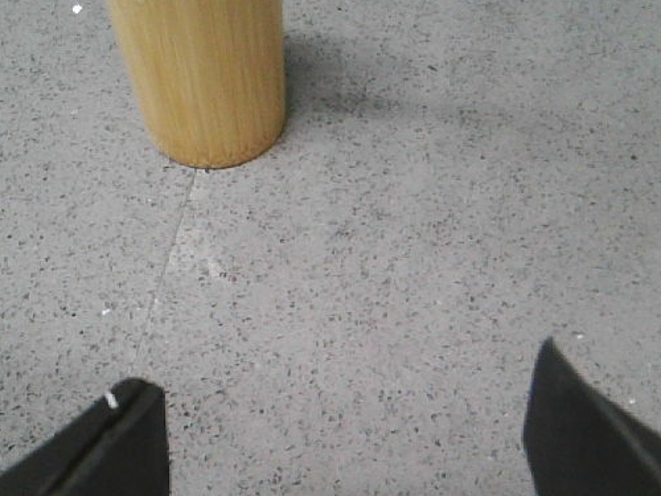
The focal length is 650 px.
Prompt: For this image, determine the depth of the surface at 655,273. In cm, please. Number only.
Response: 32.0

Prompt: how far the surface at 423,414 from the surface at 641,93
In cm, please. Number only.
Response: 24.3

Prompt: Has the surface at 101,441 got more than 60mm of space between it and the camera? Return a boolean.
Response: true

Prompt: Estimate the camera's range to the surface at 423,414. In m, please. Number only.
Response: 0.280

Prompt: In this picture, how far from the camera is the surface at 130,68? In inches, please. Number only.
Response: 12.4

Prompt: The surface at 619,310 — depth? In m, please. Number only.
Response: 0.308

